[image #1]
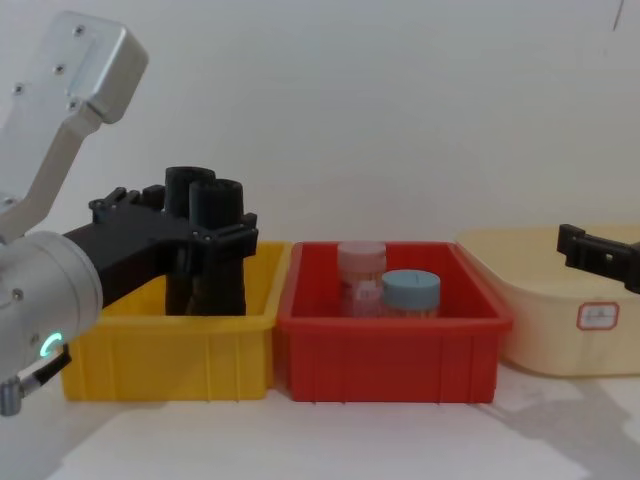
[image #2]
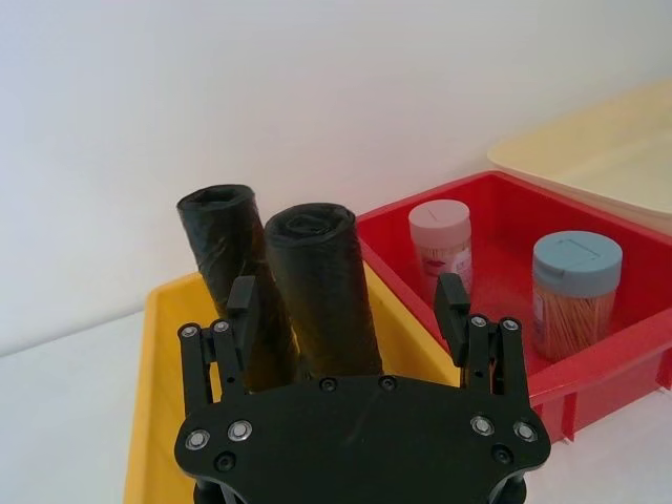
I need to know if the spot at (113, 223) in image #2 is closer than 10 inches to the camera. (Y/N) N
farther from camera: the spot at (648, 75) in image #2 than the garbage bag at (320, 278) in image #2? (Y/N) Y
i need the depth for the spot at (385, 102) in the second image 17.3 inches
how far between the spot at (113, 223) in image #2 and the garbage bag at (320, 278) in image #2 11.7 inches
